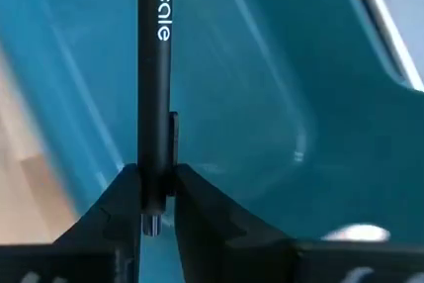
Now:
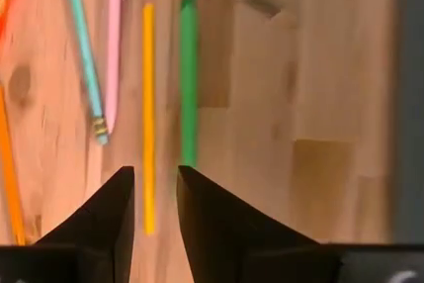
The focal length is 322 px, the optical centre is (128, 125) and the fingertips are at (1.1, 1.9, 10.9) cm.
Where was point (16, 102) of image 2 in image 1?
out of view
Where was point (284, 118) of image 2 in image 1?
[3, 147]
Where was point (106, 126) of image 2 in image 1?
out of view
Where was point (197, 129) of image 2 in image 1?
out of view
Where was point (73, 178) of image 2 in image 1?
out of view
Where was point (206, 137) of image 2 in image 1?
out of view
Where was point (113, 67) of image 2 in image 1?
out of view
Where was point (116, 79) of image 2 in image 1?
out of view
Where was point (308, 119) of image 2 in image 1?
[23, 139]
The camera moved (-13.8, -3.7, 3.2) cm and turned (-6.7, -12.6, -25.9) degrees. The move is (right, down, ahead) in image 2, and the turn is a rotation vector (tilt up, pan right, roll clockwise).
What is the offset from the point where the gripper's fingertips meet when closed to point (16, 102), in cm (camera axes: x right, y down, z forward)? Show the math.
Same point in image 1: out of view, so can't triangulate
Depth ≈ 24.2 cm
Right of the camera = (x − centre x) × depth ÷ focal length = (16 − 128) × 24.2 ÷ 322 = -8.4 cm
Down from the camera = (y − centre y) × depth ÷ focal length = (102 − 125) × 24.2 ÷ 322 = -1.7 cm
Offset = (right, down, depth) − fingertips = (-8.4, -1.7, 24.2) − (1.1, 1.9, 10.9) = (-9.5, -3.6, 13.3) cm
Is that point where the fingertips would close? no
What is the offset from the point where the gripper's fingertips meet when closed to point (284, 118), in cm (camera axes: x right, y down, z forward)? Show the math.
Same point in image 1: (3, 147)
Lens distortion: small
Corrected for the turn = (3, 147) rotated by (6.7, 12.6, 25.9) degrees = (87, 71)
Shift in x = 87 − 284 = -197 px
Pixels from centre = 87 − 128 = -41 px
Depth = (focal length × move right − pixels from centre × move ahead) ÷ shift = (322 × (-13.8) − (-41) × 3.2) ÷ (-197) = (-4443.6 − (-131.2)) ÷ (-197) = -4312.4 ÷ (-197) = 21.9 cm
Right of the camera = (x − centre x) × depth ÷ focal length = (284 − 128) × 21.9 ÷ 322 = 10.6 cm
Down from the camera = (y − centre y) × depth ÷ focal length = (118 − 125) × 21.9 ÷ 322 = -0.5 cm
Offset = (right, down, depth) − fingertips = (10.6, -0.5, 21.9) − (1.1, 1.9, 10.9) = (9.5, -2.4, 11.0) cm
Is that point where the fingertips would close? no
